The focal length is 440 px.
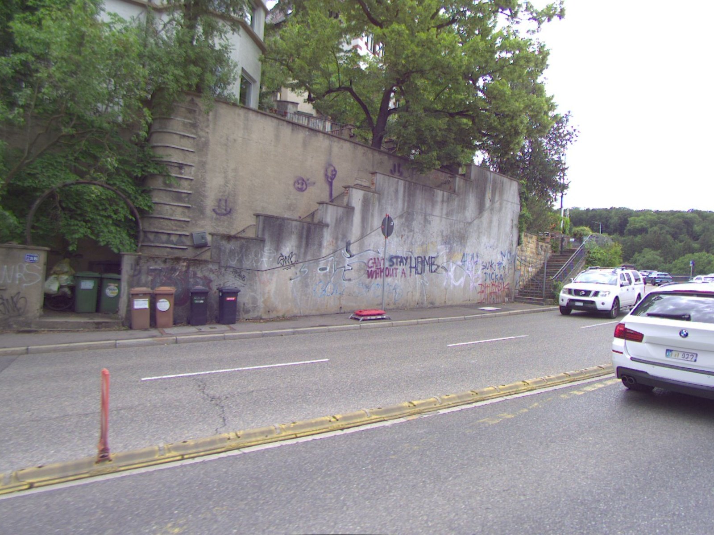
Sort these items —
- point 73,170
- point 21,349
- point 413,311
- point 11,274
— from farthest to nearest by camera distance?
point 413,311, point 73,170, point 11,274, point 21,349

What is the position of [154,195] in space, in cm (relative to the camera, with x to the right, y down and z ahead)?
(-575, -196, 1231)

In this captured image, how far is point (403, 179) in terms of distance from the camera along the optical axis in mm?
15412

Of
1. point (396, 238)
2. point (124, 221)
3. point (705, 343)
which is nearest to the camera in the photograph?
point (705, 343)

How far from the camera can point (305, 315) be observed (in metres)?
12.4

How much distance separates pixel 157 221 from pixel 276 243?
345 centimetres

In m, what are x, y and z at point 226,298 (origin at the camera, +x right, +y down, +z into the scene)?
(-3.29, 0.75, 10.99)

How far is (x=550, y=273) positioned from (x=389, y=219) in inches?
552

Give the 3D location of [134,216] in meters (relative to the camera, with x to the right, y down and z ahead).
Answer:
(-5.49, -1.22, 10.67)

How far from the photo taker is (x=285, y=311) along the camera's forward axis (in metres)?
12.5

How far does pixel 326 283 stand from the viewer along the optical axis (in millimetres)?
13411

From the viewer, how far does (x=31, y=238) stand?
1050cm

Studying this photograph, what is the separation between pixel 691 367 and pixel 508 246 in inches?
627

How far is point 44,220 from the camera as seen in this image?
1048 centimetres

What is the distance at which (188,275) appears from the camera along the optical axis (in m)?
11.0

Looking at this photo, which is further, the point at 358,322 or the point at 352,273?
the point at 352,273

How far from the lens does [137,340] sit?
8.91 m

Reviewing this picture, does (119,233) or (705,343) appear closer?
(705,343)

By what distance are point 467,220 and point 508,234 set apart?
3132mm

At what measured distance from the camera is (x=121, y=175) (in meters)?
11.9

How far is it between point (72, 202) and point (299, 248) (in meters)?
5.96

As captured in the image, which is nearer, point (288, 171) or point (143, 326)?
point (143, 326)

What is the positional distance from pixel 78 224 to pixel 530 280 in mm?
20231
